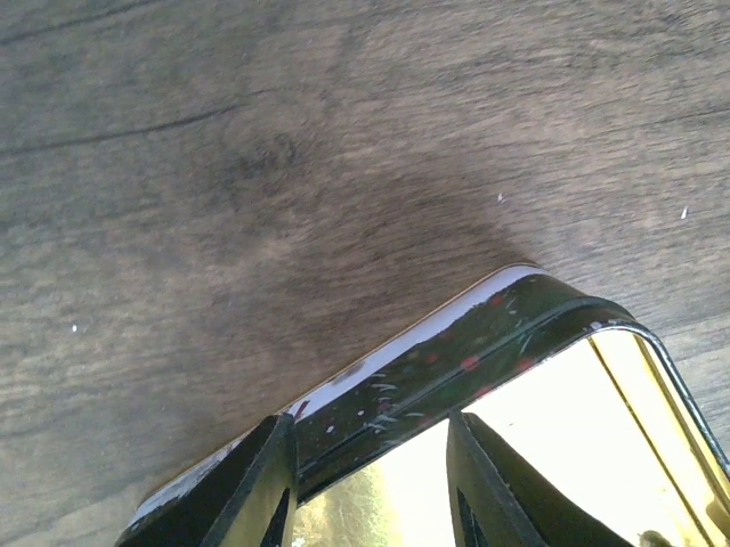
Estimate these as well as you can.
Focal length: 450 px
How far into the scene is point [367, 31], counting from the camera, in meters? The camera sees point [367, 31] at a depth of 0.126 m.
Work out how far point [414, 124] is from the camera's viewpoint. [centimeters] Point [414, 124] appears at a camera distance of 13.2 cm.
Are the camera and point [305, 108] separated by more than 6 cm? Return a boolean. True
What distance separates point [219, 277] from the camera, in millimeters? The camera sees point [219, 277] at a depth of 141 mm.
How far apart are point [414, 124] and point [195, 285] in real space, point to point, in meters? Between point [414, 124] and point [195, 285], the distance is 0.084 m.
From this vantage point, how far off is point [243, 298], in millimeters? The distance from the camera to point [243, 298] is 143 mm.
